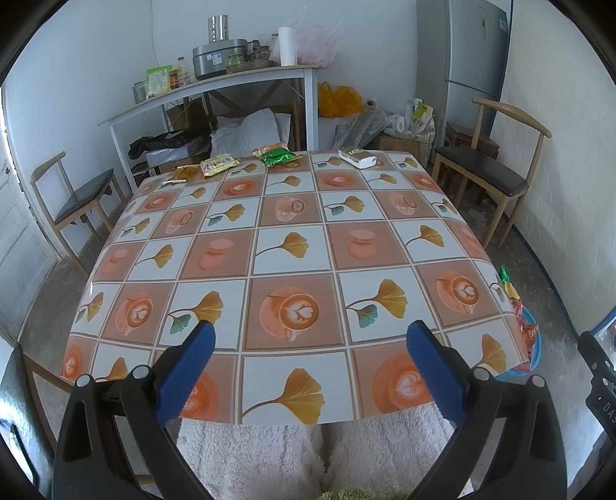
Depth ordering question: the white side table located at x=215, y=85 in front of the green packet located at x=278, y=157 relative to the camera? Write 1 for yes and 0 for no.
0
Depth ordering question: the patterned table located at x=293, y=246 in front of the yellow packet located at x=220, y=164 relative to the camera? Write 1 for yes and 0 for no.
1
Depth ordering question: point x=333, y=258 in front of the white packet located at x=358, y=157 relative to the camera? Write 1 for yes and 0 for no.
1
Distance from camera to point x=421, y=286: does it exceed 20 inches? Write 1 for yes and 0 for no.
0
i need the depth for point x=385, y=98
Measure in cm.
~171.1 centimeters
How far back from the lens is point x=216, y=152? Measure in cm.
~128.0 centimeters
